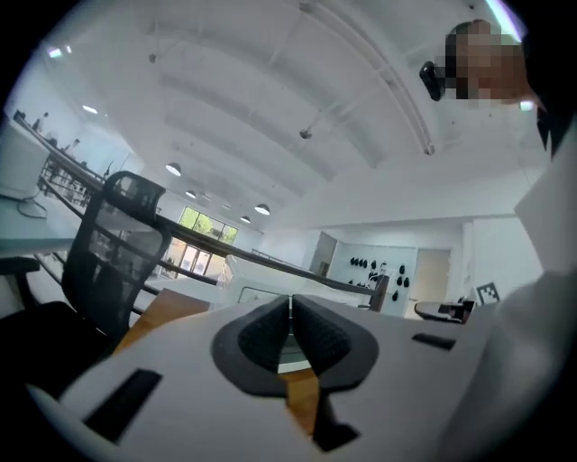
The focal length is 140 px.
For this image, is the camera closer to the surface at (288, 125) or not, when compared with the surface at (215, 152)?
Yes.
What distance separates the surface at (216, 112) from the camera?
~240 cm.
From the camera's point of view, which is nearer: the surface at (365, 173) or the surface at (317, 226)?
The surface at (365, 173).
